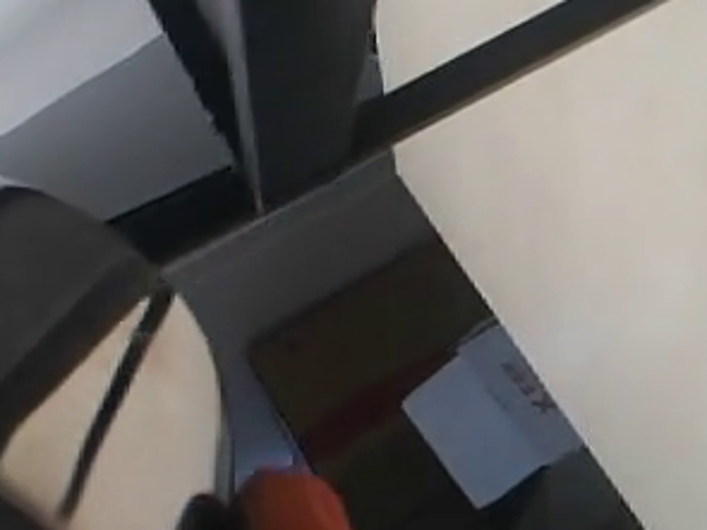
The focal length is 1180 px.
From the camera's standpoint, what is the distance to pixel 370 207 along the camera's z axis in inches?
76.31

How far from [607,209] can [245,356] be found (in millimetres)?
1531

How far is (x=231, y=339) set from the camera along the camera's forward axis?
80.59 inches

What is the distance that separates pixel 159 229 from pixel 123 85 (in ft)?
2.578

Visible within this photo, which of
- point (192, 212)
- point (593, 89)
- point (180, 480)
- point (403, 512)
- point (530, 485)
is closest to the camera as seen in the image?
point (180, 480)

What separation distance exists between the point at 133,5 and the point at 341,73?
747mm

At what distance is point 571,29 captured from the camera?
284mm

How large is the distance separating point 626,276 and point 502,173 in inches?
5.22

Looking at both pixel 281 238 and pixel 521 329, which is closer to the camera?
pixel 521 329

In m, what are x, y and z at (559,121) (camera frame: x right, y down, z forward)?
(0.103, -0.073, 0.611)

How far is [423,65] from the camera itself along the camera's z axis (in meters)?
0.784

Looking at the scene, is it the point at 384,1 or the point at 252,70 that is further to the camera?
the point at 384,1

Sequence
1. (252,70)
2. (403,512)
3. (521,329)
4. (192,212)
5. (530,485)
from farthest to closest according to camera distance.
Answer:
(403,512) > (530,485) > (521,329) > (192,212) > (252,70)

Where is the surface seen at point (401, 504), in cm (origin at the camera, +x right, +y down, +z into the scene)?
(8.4, 43.1, 215.1)

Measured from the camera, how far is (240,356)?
2109mm

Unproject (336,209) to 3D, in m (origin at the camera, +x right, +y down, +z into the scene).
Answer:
(-0.027, -0.088, 1.896)

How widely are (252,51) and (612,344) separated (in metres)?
0.584

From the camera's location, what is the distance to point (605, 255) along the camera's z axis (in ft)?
2.137

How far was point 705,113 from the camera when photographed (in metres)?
0.467

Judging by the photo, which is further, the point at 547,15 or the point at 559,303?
the point at 559,303

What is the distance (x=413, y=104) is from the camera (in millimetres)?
278

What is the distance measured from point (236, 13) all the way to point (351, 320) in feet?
6.301

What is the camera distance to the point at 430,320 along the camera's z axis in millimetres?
2031
